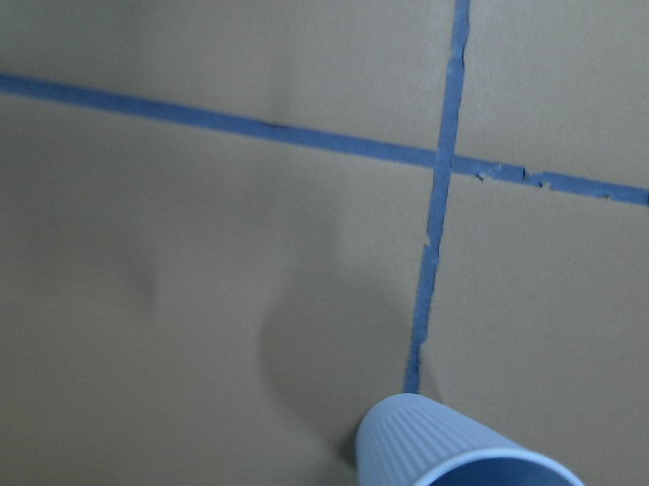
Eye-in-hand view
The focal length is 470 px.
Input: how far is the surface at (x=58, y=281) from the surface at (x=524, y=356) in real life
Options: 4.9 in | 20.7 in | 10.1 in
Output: 10.1 in
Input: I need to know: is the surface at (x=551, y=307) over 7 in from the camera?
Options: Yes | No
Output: Yes
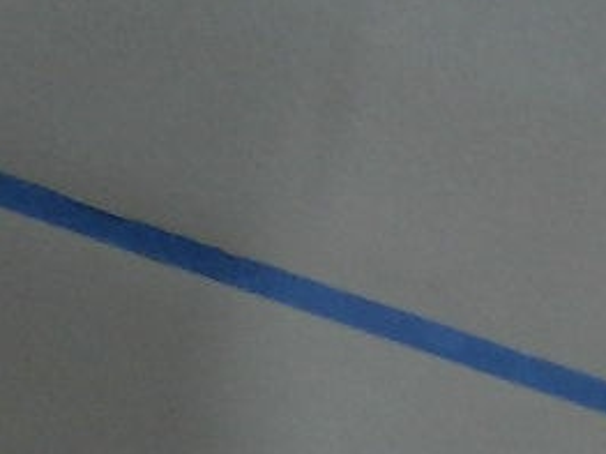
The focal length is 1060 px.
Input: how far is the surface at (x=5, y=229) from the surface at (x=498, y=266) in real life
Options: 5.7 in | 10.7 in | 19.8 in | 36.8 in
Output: 5.7 in
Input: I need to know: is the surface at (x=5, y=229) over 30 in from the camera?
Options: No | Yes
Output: No
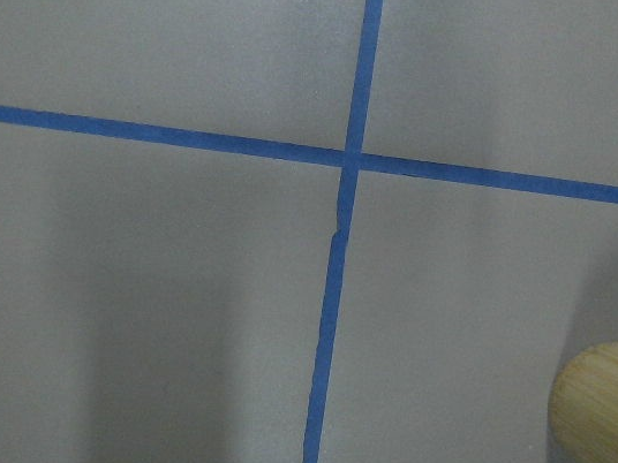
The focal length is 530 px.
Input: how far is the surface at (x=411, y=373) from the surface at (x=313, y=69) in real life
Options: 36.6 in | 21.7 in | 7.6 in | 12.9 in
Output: 7.6 in
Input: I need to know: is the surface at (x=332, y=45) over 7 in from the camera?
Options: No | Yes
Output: Yes
